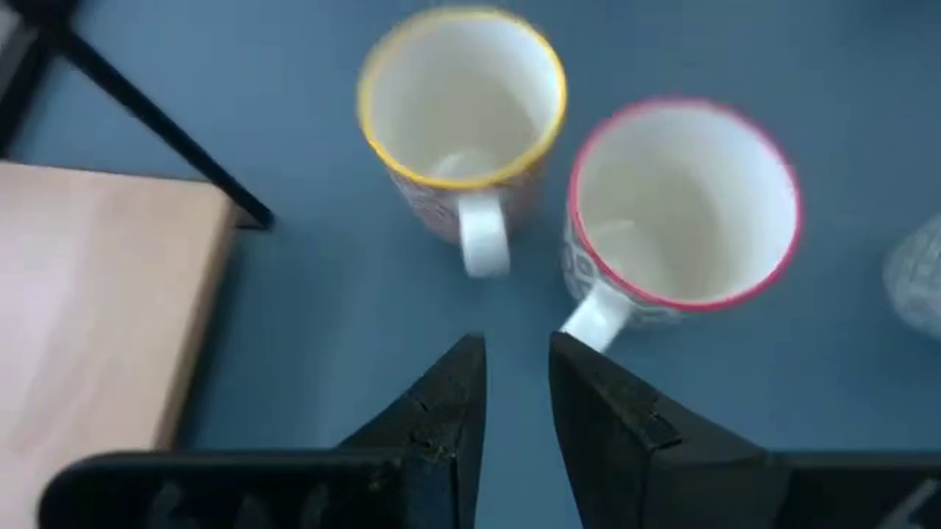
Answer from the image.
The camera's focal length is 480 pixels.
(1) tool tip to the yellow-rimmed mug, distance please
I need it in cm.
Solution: 15.3
